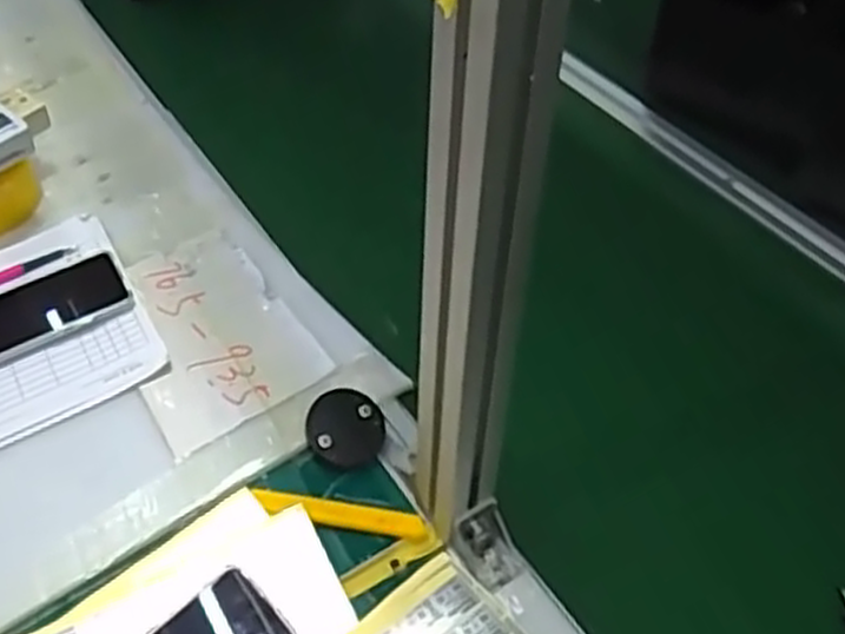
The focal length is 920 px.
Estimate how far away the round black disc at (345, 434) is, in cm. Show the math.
Edge pixels: (345, 388), (345, 470)
True size ≈ 6.3 cm
Size in the image = 470 − 388 = 82 px
Distance = focal length × true size ÷ size in the image = 920 × 6.3 ÷ 82 = 70.7 cm
